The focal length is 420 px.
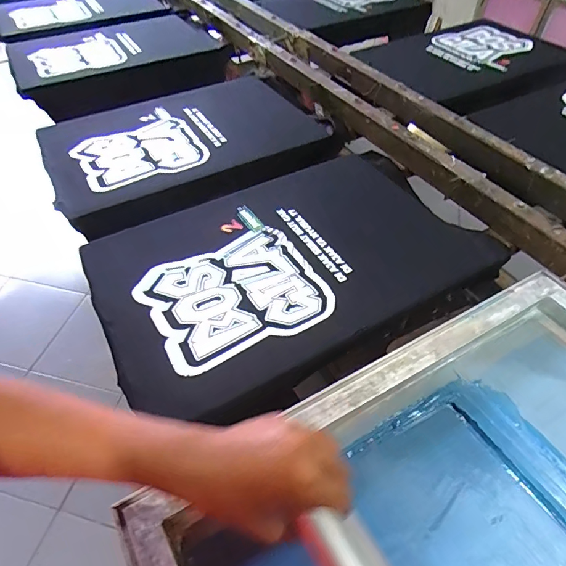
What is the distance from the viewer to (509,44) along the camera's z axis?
1.305 metres

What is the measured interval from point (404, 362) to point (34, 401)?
1.364ft

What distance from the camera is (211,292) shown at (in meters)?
0.665

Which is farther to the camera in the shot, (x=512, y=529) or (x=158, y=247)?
(x=158, y=247)

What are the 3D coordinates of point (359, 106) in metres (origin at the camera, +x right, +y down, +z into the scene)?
(0.181, -0.420, 1.004)

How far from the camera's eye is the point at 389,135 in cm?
94.5

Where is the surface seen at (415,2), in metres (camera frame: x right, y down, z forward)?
(0.547, -1.158, 1.747)

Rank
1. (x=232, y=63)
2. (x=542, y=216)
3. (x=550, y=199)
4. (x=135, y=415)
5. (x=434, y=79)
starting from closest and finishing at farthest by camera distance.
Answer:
(x=135, y=415) < (x=542, y=216) < (x=550, y=199) < (x=434, y=79) < (x=232, y=63)

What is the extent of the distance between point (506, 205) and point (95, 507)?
1.412 meters

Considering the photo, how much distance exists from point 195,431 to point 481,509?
0.336 m

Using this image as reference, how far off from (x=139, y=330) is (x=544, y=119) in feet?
3.431

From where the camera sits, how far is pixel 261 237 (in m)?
0.743

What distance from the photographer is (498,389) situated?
550 mm

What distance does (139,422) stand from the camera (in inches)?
13.26

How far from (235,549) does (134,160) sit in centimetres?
78.6

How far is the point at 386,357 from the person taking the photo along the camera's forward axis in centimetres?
55.5

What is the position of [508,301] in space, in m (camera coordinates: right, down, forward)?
(0.330, 0.027, 0.617)

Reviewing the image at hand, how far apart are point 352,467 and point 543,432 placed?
0.238 meters

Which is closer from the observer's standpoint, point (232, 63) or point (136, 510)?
point (136, 510)

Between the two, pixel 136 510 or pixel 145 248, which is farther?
pixel 145 248

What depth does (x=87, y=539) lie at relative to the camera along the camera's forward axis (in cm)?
129.7

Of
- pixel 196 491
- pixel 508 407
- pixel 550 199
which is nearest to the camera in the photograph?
pixel 196 491

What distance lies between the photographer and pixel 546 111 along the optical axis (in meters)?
1.034
